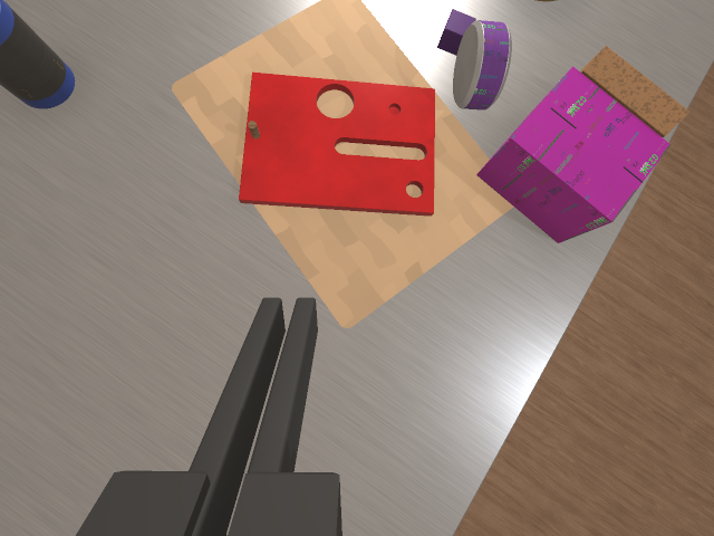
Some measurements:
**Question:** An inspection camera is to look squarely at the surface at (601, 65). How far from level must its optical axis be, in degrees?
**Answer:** 67

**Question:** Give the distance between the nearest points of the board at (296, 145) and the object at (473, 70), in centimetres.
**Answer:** 2

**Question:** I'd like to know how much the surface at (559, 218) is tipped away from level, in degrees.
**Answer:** 90

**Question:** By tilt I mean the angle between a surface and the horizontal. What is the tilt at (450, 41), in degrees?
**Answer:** 90

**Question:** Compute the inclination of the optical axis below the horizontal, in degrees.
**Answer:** 79

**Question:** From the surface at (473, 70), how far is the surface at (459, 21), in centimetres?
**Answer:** 10

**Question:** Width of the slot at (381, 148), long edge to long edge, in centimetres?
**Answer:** 2

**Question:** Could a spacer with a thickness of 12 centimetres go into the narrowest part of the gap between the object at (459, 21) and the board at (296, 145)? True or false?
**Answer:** false

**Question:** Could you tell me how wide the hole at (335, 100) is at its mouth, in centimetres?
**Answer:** 4

